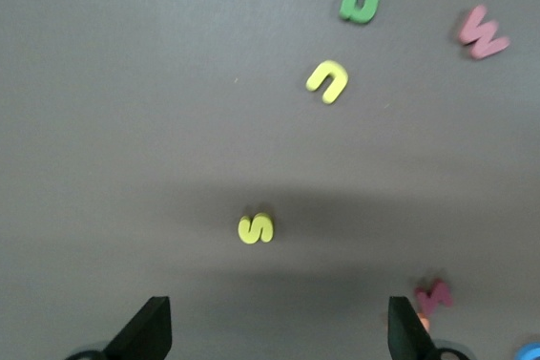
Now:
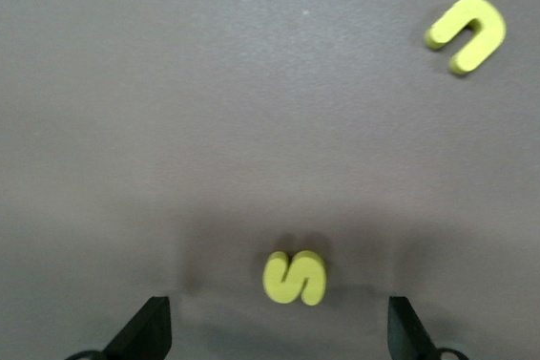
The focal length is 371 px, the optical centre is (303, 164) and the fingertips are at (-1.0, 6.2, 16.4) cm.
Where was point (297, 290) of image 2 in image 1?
[258, 235]
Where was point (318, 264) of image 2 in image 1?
[267, 218]
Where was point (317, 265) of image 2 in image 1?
[267, 219]
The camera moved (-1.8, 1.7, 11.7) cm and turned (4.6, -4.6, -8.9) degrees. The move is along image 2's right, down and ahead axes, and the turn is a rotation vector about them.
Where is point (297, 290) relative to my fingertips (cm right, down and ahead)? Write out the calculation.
In image 1: (258, 235)
Lens distortion: small, but the shift is too small to rely on once the turn is undone
Depth ≈ 14.8 cm
Right of the camera = (x - centre x) * depth / focal length = (297 - 303) * 14.8 / 371 = -0.2 cm
Down from the camera = (y - centre y) * depth / focal length = (290 - 164) * 14.8 / 371 = 5.0 cm
Offset = (right, down, depth) - fingertips = (-0.2, 5.0, 14.8) - (-1.0, 6.2, 16.4) = (0.8, -1.2, -1.6) cm
Between the fingers? maybe
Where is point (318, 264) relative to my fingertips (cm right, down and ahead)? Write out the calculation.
In image 1: (267, 218)
Lens distortion: small
Without the rotation = (267, 218) rotated by (-4.6, 4.6, 8.9) degrees = (286, 244)
Shift in x = 286 - 318 = -32 px
Pixels from centre = 286 - 303 = -17 px
Depth = (focal length * move right - pixels from centre * move ahead) / shift = (371 * (-1.8) - (-17) * 11.7) / (-32) = (-667.8 - (-198.9)) / (-32) = -468.9 / (-32) = 14.7 cm
Right of the camera = (x - centre x) * depth / focal length = (318 - 303) * 14.7 / 371 = 0.6 cm
Down from the camera = (y - centre y) * depth / focal length = (264 - 164) * 14.7 / 371 = 4.0 cm
Offset = (right, down, depth) - fingertips = (0.6, 4.0, 14.7) - (-1.0, 6.2, 16.4) = (1.6, -2.2, -1.7) cm
Between the fingers? no
